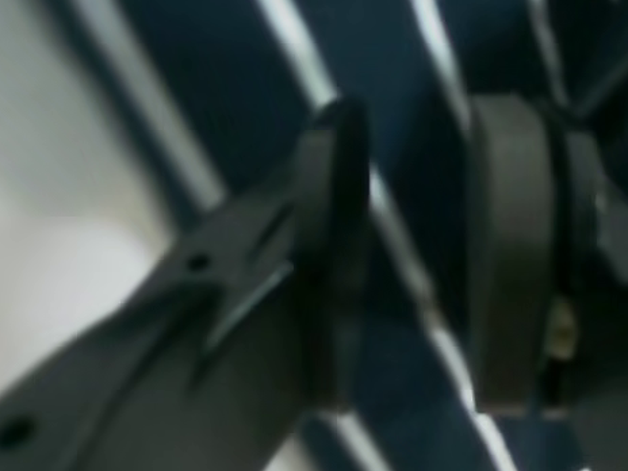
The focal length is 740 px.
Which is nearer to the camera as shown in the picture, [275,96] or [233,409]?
[233,409]

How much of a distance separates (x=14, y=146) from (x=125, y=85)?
0.02 m

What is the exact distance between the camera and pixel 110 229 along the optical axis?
15.5 cm

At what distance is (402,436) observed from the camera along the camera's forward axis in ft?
0.58

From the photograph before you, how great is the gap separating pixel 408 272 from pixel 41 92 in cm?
8.1

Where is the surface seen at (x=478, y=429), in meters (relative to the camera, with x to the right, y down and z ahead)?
(0.042, 0.049, 0.184)

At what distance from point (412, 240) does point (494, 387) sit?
0.07 metres

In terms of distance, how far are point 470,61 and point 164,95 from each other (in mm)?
67

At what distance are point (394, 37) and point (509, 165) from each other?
3.15 inches

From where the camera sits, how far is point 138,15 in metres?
0.15

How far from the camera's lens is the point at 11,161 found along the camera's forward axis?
0.489 feet

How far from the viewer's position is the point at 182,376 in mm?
75

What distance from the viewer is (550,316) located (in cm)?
9.1

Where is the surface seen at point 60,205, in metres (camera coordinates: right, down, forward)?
(-0.048, -0.006, 0.152)

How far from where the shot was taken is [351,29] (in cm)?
16.0

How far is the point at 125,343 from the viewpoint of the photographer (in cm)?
7.5

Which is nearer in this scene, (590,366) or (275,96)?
(590,366)

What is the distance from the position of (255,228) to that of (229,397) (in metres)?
0.02

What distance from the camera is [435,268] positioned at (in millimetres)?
164

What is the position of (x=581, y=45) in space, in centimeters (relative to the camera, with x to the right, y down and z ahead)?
(6.3, -4.5, 16.4)
